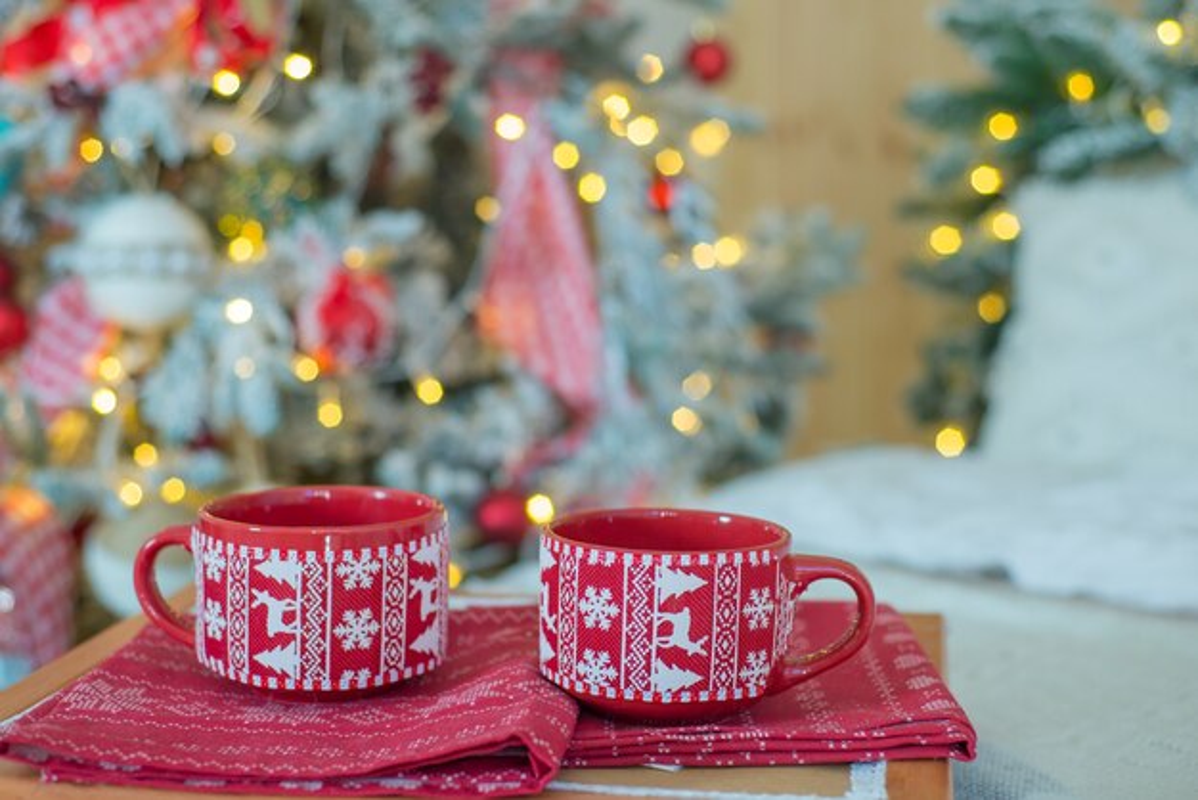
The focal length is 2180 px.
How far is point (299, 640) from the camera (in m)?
0.989
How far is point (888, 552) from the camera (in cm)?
138.1
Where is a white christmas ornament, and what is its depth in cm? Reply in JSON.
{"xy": [142, 261], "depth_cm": 158.0}
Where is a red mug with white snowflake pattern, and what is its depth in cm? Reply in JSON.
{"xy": [682, 613], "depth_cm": 96.7}
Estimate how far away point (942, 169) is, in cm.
191.7
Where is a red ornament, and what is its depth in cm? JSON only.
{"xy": [349, 318], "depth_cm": 163.0}
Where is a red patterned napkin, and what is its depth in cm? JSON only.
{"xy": [810, 711], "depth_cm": 99.1}
